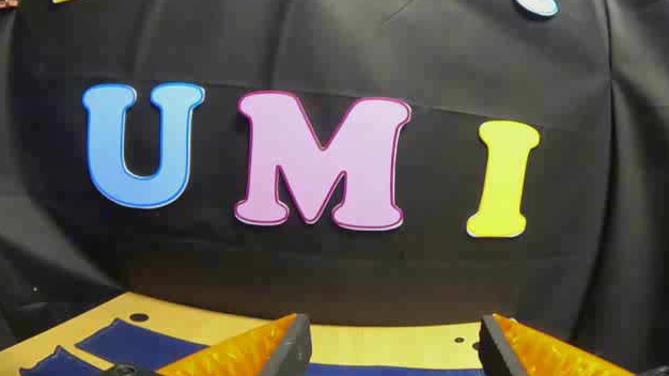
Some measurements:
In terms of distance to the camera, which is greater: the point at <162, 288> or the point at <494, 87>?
The point at <162, 288>
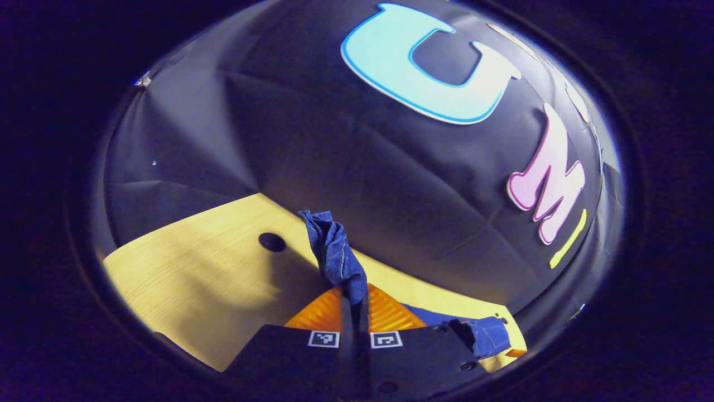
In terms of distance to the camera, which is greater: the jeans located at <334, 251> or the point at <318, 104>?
The point at <318, 104>
